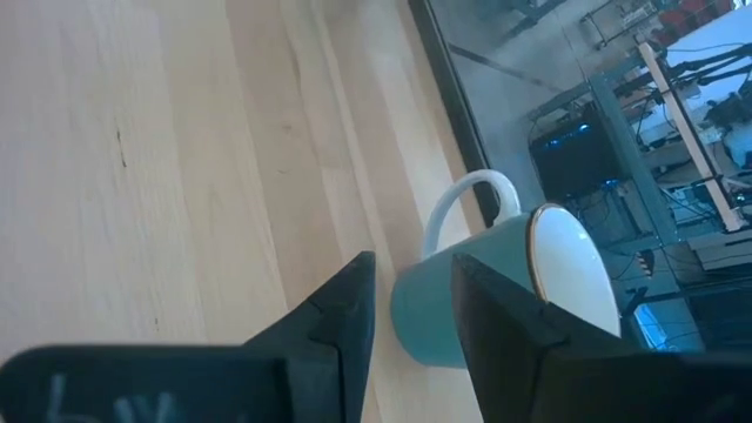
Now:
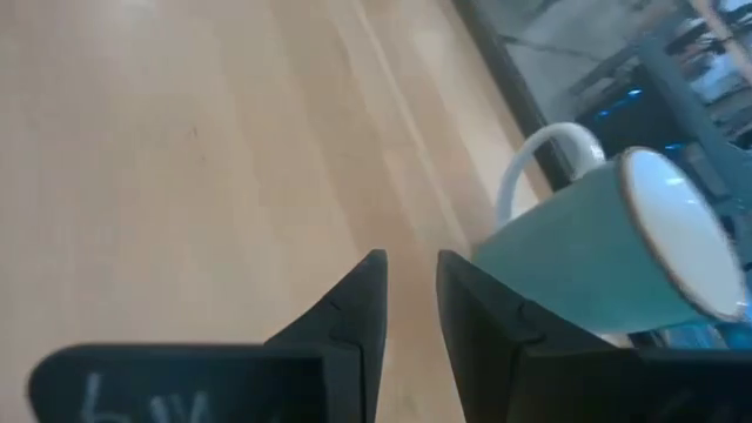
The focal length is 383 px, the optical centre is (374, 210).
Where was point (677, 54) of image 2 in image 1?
[624, 97]
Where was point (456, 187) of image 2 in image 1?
[390, 211]
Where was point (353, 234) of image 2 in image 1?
[276, 251]
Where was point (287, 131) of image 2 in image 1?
[221, 139]
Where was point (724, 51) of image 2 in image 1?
[663, 101]
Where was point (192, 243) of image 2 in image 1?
[96, 251]
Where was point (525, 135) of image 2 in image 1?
[465, 166]
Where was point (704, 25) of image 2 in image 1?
[649, 74]
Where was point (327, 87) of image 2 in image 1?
[271, 98]
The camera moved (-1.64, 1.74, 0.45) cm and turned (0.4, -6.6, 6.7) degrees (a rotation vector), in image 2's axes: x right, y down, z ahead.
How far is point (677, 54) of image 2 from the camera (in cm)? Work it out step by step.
Match in image 1: (624, 97)
Lens distortion: small
With the camera's turn undone = (624, 97) rotated by (-0.4, 6.6, -6.7) degrees = (675, 57)
Shift in y = 57 − 54 = 3 px, too small to triangulate
Estimated depth ≈ 234.1 cm
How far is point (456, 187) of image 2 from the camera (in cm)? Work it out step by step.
Match in image 1: (390, 211)
Lens distortion: small
With the camera's turn undone = (390, 211) rotated by (-0.4, 6.6, -6.7) degrees = (435, 209)
Shift in y = 209 − 187 = 22 px
Pixels from centre = 209 − 210 = -1 px
Depth = (focal length × move down − pixels from centre × move ahead) / shift = (383 × 1.74 − (-1) × 0.45) / 22 = (666.42 − (-0.45)) / 22 = 666.87 / 22 = 30.3 cm
